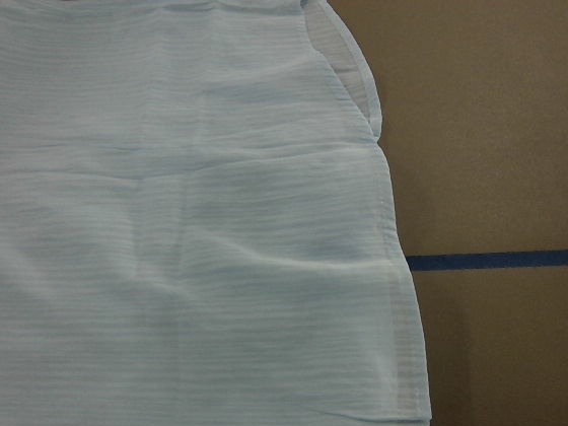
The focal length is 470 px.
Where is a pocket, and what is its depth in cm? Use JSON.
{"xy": [341, 61], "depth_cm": 35.9}
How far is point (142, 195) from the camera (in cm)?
34.5
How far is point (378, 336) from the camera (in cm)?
27.4
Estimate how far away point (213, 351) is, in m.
0.289
